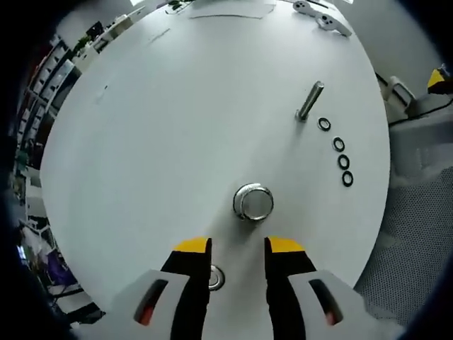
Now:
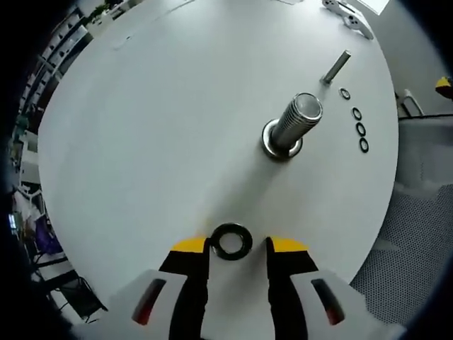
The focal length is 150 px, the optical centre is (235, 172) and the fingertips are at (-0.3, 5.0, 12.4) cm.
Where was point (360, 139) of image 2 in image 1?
[343, 173]
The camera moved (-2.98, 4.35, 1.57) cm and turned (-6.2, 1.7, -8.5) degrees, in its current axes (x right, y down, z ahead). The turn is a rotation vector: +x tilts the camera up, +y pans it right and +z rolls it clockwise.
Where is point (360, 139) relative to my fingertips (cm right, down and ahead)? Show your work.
Same point in image 1: (343, 173)
Lens distortion: too large to triangulate
Depth ≈ 13.5 cm
Right of the camera ≈ 15.5 cm
Down from the camera ≈ -4.1 cm
Offset = (right, down, depth) − fingertips = (15.5, -4.1, 13.5) − (-0.3, 5.0, 12.4) = (15.8, -9.1, 1.1) cm
If I closed now, would that point be between the fingertips? no
